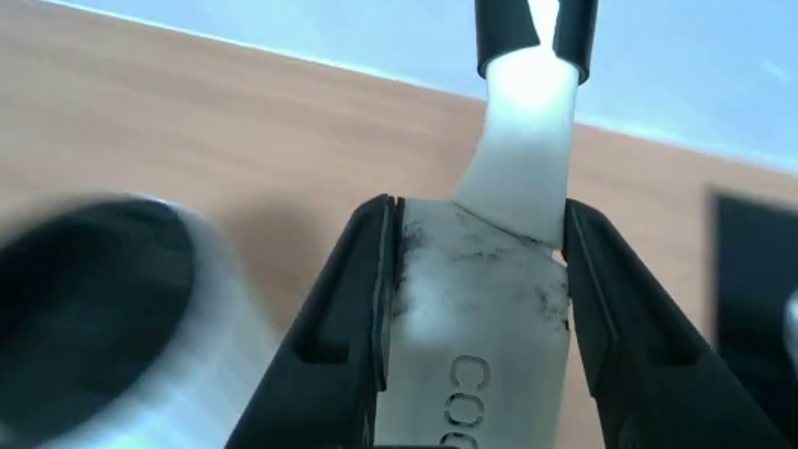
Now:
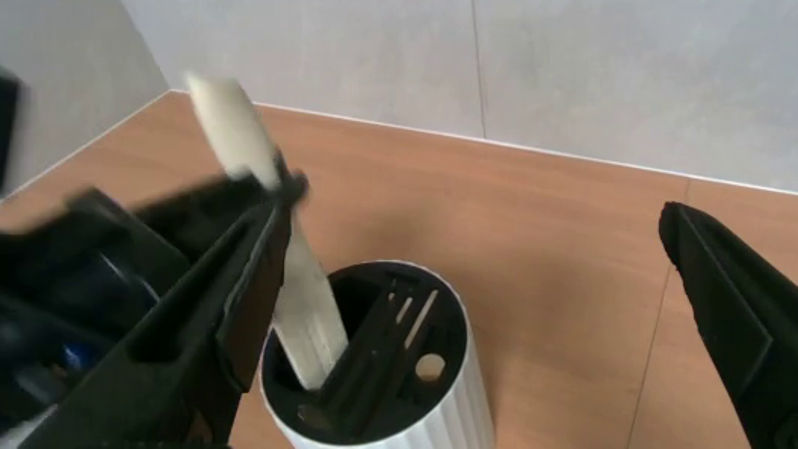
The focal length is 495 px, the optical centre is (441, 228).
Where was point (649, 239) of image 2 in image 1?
hidden
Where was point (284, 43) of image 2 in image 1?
out of view
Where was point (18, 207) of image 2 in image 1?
out of view
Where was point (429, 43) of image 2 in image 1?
out of view
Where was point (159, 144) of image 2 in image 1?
out of view
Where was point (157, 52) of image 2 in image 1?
out of view
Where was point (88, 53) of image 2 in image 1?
out of view
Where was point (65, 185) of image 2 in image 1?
out of view
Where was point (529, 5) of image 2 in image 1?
out of view
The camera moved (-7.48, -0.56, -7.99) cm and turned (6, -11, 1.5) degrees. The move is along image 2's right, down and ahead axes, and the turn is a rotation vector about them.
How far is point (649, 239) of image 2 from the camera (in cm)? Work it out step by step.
In image 1: hidden, so can't triangulate
Estimated depth ≈ 66.0 cm
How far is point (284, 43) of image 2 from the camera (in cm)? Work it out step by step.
In image 1: out of view, so can't triangulate
Estimated depth ≈ 90.0 cm
